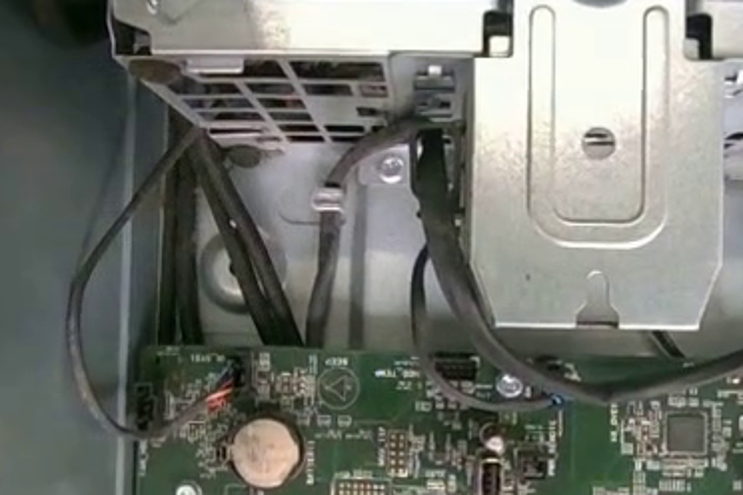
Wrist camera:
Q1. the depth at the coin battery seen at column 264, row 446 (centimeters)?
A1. 22.9

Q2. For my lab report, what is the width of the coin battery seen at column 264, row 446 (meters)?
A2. 0.022

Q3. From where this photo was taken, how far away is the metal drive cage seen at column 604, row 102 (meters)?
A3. 0.152

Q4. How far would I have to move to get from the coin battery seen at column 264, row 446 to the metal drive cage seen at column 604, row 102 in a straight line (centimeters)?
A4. 13.6

